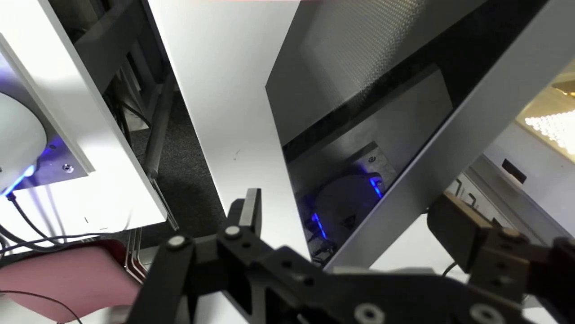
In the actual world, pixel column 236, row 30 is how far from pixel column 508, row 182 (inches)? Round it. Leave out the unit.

12

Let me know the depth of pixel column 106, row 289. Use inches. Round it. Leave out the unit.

50

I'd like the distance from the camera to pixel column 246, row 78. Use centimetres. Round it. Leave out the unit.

36

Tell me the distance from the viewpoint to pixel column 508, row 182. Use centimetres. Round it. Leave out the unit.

28

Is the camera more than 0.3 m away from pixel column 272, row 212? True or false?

true

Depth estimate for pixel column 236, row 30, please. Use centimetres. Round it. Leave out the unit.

33

